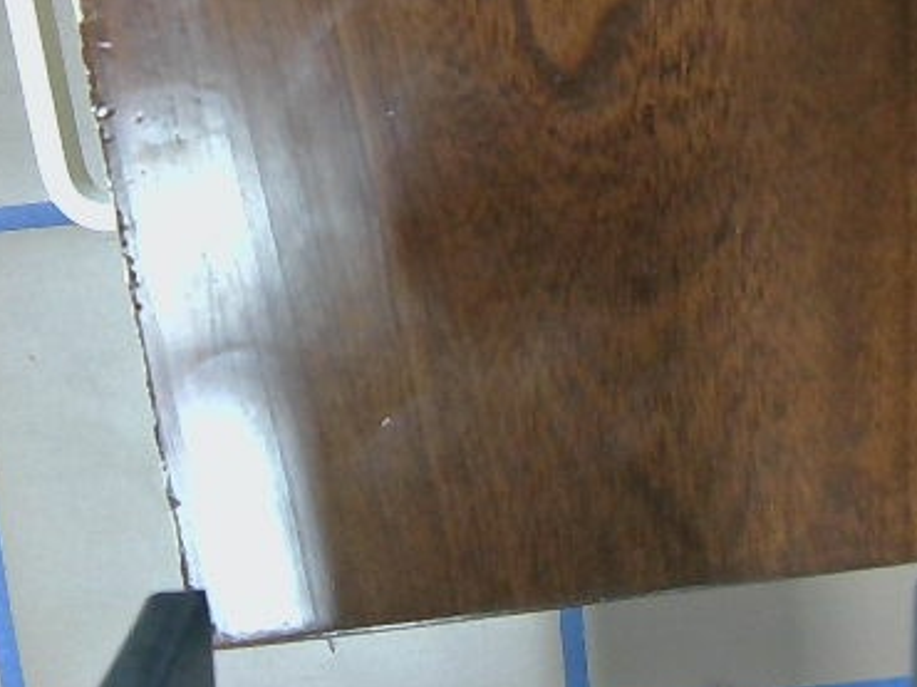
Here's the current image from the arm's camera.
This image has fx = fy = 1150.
<question>Can you confirm the white handle lies to the right of the end effector?</question>
<answer>Nope.</answer>
<question>Along the approach vector, what's the offset from the TCP to the white handle?</question>
<answer>14.5 cm.</answer>
<question>In the end effector's frame, where vertically is the white handle compared with the gripper's line of pointing?</question>
<answer>Up by 6.2 cm.</answer>
